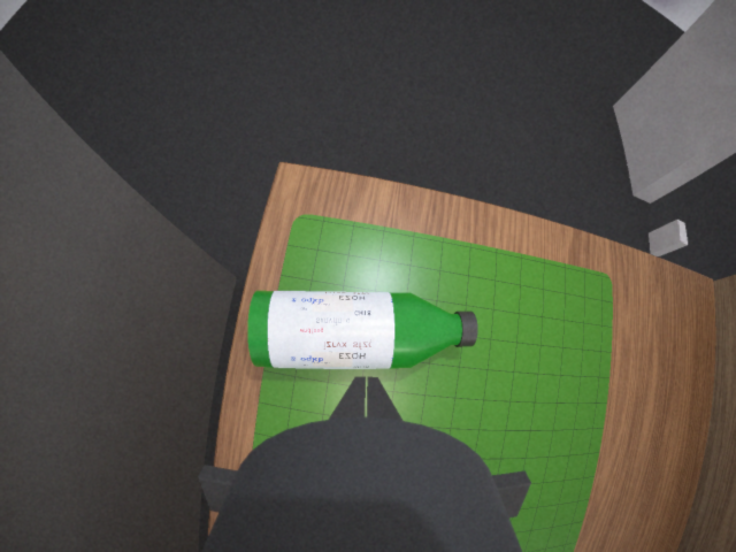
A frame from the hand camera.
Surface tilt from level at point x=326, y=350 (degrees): 33
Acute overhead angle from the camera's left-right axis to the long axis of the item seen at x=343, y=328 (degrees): 0
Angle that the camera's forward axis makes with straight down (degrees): 14
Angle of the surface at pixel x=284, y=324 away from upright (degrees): 88
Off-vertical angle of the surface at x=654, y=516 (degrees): 90
